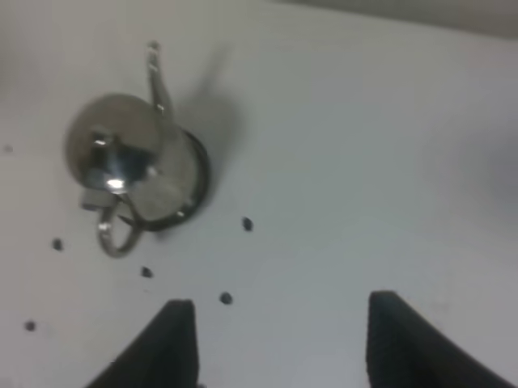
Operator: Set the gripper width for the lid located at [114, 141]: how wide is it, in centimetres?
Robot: ~6.6 centimetres
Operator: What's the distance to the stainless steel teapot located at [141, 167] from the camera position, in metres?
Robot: ~0.338 metres
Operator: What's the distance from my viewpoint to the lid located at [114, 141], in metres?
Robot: ~0.335 metres
